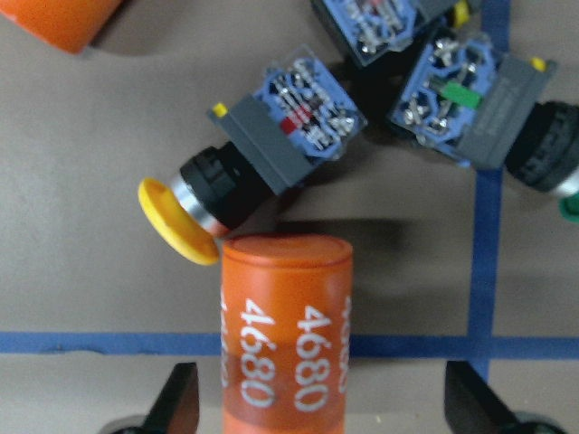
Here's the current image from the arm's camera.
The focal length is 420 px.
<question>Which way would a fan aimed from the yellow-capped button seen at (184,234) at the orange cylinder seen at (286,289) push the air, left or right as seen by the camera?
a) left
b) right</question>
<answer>b</answer>
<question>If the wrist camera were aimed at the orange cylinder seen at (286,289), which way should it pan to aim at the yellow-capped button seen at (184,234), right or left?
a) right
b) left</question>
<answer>b</answer>
